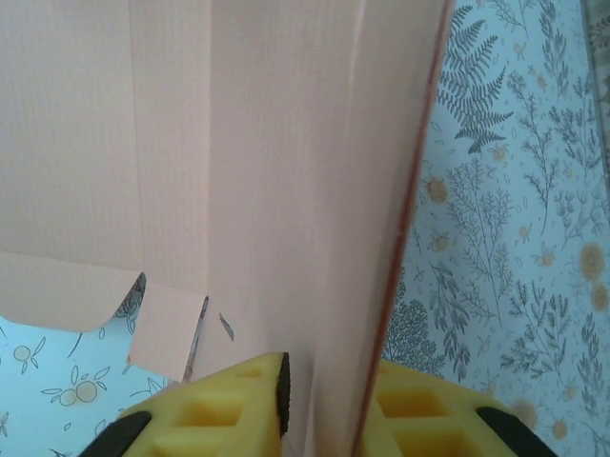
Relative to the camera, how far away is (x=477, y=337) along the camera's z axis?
334 millimetres

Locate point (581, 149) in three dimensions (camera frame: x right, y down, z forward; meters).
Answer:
(0.289, -0.084, 0.388)

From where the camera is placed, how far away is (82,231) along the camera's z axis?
0.589 ft

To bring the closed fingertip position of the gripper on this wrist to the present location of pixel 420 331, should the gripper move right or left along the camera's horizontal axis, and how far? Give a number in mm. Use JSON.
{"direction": "right", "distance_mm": 94}

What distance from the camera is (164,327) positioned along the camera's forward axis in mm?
186

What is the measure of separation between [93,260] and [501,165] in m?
0.340

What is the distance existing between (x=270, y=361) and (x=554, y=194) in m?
0.392

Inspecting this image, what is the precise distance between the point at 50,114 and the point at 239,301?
117 millimetres

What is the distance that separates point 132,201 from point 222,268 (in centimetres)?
5.6

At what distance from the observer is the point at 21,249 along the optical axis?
179mm

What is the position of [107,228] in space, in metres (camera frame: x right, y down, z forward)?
(-0.098, 0.000, 0.180)

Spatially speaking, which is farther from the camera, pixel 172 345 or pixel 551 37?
pixel 551 37

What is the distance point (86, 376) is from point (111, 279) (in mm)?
83

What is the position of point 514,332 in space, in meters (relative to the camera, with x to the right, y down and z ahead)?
(0.195, 0.099, 0.349)

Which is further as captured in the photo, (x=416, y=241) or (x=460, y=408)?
(x=416, y=241)

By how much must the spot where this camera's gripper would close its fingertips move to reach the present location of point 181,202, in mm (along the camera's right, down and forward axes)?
(-60, -48, 80)

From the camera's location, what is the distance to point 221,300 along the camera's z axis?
0.560ft

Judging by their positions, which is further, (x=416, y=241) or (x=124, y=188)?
(x=416, y=241)

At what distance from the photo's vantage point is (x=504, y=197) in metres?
0.348

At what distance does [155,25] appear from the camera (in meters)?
0.150

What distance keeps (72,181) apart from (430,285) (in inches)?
10.52

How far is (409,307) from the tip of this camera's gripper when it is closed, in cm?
23.3

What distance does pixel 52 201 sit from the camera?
173 millimetres

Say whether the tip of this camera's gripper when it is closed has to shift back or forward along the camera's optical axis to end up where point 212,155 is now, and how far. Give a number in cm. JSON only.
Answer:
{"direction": "forward", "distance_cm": 6.8}

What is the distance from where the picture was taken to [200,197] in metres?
0.171

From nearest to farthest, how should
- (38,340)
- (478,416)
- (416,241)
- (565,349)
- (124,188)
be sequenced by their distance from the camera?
(478,416)
(124,188)
(38,340)
(416,241)
(565,349)

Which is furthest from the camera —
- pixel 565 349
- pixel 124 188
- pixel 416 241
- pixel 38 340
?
pixel 565 349
